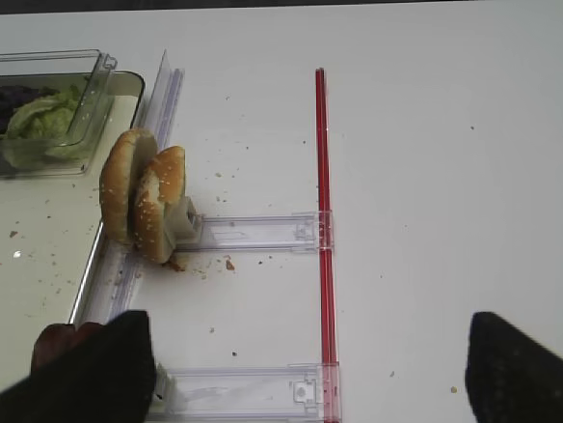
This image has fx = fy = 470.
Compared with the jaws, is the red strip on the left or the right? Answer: right
